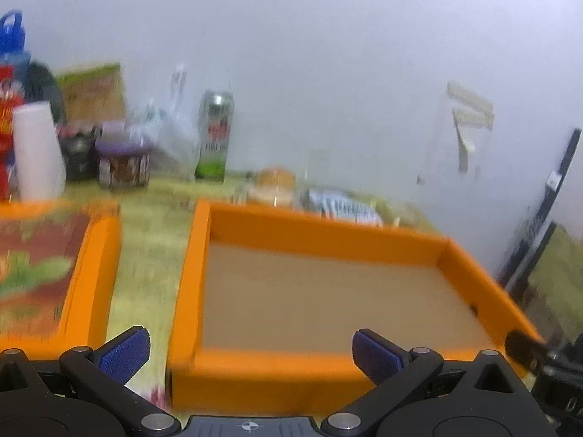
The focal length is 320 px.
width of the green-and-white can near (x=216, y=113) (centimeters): 5.4
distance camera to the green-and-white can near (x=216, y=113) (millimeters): 522
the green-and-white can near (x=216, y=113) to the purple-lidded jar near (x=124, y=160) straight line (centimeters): 18.3
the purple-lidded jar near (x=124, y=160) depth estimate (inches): 18.2
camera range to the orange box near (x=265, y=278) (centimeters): 34.8
